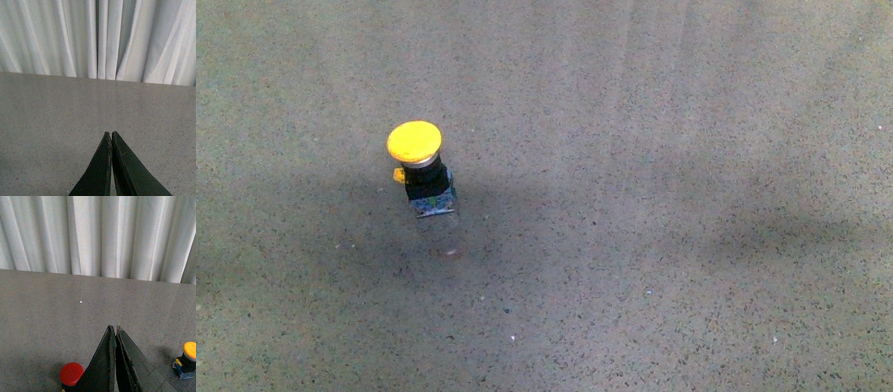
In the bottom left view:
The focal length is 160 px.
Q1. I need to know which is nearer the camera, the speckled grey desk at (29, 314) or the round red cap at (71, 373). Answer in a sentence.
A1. From the camera's viewpoint, the closer of the speckled grey desk at (29, 314) and the round red cap at (71, 373) is the round red cap.

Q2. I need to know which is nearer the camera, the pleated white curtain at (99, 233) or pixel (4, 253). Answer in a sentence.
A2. From the camera's viewpoint, the closer of the pleated white curtain at (99, 233) and pixel (4, 253) is the pleated white curtain at (99, 233).

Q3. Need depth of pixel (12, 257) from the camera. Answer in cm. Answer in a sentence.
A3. Looking through the camera, pixel (12, 257) is about 77.0 centimetres away.

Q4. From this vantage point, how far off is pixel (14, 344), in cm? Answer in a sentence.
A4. Relative to the camera, pixel (14, 344) sits at a depth of 39.4 centimetres.

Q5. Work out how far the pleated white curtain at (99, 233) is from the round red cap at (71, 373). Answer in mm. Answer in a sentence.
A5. The real-world distance between the pleated white curtain at (99, 233) and the round red cap at (71, 373) is approximately 547 millimetres.

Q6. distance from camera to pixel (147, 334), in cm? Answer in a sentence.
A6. From the lens, pixel (147, 334) is about 42.3 centimetres away.

